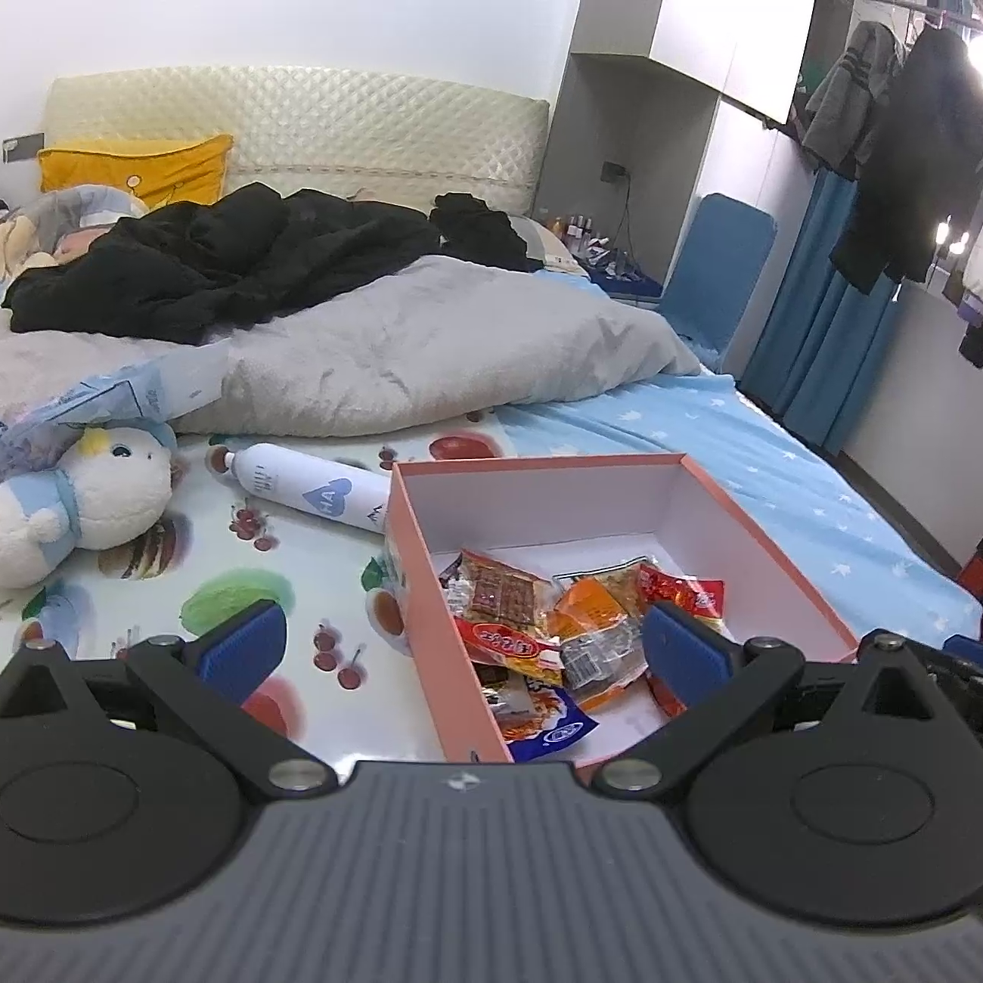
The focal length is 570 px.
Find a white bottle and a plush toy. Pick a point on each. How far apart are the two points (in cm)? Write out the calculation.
White bottle: at (309, 492), depth ≈ 56.6 cm
Plush toy: at (82, 507), depth ≈ 43.2 cm
Gap across the image ≈ 19.1 cm
Depth gap = 56.6 − 43.2 = 13.4 cm
Total distance = √(gap across the image² + depth gap²) = √(19.1² + 13.4²) = 23.3 cm
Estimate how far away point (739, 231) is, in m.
1.65
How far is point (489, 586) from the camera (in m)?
0.49
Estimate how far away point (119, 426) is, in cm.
48.7
